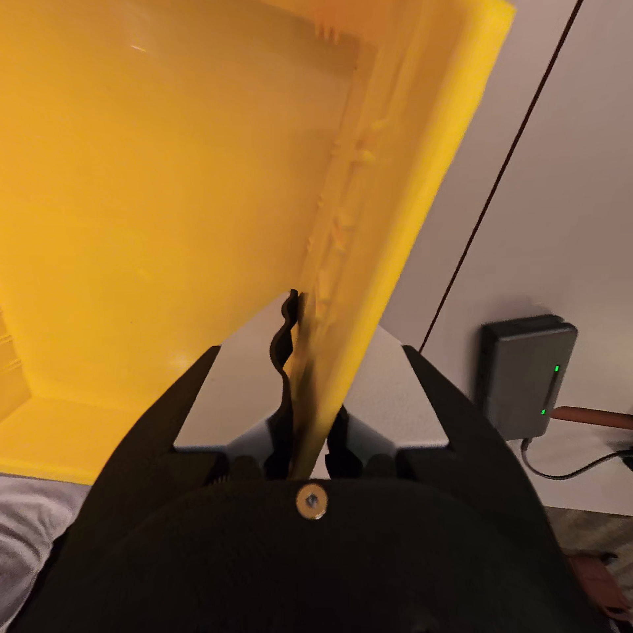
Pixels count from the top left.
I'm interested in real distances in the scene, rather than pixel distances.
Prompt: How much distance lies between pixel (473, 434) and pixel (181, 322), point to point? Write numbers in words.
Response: seventeen centimetres

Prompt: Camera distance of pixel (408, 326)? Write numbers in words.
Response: twenty centimetres

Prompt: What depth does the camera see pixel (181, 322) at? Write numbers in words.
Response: seventeen centimetres

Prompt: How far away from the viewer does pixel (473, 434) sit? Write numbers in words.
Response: seven centimetres

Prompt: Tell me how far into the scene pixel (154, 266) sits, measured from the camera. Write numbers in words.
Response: sixteen centimetres

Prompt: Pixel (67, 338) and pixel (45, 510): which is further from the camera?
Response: pixel (45, 510)

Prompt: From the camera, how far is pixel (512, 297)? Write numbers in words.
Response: twenty centimetres

